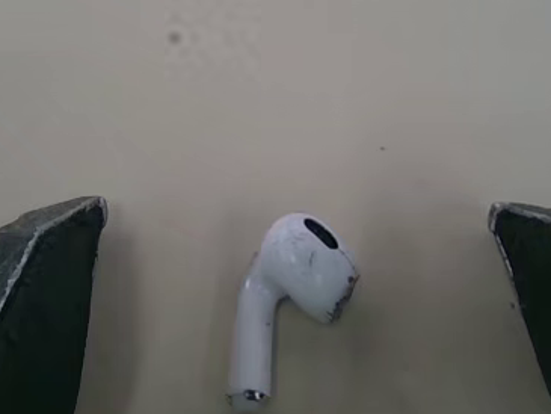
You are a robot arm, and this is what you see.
i need the depth for the point at (337, 138)
Round it. -> 5 inches
depth from camera for the point at (233, 346)
Round it. -> 4 inches
What's the camera depth reading for the point at (323, 366)? Round it. -> 4 inches
At what distance from the camera does the point at (465, 343) appear? Round it. -> 4 inches
Say which is nearer to the lens: the point at (157, 351) or the point at (337, 127). -> the point at (157, 351)
For this image, determine the depth of the point at (100, 393). Round it. -> 4 inches
